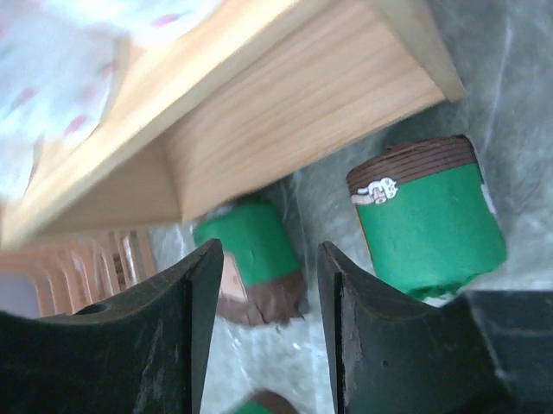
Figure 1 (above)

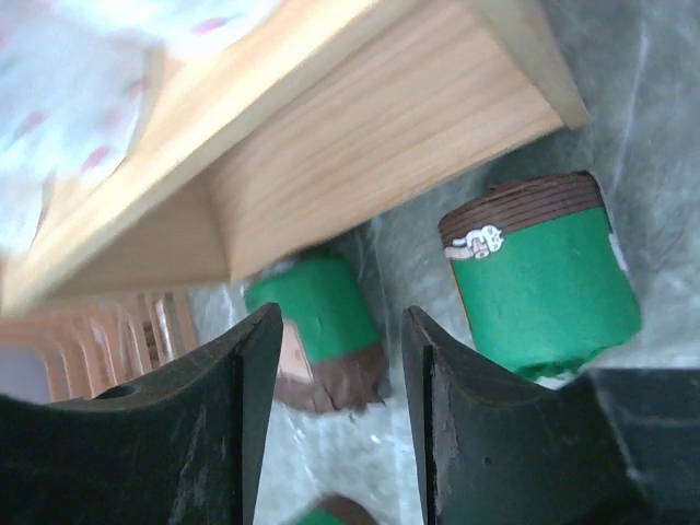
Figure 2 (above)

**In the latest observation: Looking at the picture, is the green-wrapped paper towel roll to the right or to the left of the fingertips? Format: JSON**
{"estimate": "right"}

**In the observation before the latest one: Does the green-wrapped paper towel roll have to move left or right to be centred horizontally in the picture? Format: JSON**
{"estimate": "left"}

